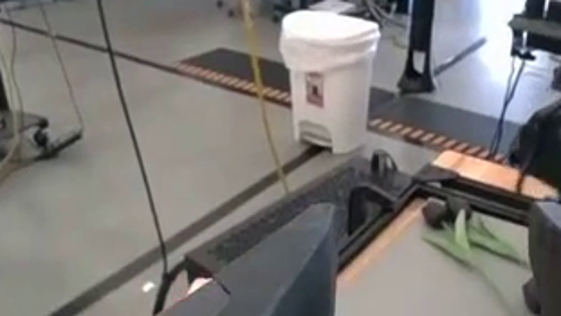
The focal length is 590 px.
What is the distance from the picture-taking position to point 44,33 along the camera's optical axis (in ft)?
14.93

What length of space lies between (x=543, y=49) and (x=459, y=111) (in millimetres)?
1944

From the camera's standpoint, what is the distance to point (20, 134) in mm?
2917

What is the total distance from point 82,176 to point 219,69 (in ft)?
4.49

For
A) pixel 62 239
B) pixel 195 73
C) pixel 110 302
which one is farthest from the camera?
pixel 195 73

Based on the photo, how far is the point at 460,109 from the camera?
3.24m

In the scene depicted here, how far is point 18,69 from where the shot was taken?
3.88 m

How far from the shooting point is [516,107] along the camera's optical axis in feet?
10.66

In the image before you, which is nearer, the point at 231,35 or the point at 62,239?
the point at 62,239

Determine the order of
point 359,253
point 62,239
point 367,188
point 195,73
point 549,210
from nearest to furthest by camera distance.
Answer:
point 549,210
point 359,253
point 367,188
point 62,239
point 195,73

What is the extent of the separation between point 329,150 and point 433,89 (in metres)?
1.00

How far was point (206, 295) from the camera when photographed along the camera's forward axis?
0.07 meters

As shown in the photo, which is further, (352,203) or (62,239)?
(62,239)

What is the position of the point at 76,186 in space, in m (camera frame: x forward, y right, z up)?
(2.695, -0.857, -0.121)

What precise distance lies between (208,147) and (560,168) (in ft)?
8.33

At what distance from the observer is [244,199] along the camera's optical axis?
2.53 m

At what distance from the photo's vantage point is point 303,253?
82 mm

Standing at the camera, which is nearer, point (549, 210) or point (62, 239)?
point (549, 210)

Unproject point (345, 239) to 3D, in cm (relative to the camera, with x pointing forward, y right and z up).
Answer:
(82.2, 9.3, -11.4)

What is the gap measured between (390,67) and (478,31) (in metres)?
1.16

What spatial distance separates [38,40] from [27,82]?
0.82 metres

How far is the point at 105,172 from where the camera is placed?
2.80m

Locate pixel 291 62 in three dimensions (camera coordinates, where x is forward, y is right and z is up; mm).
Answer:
(2775, 60, 452)
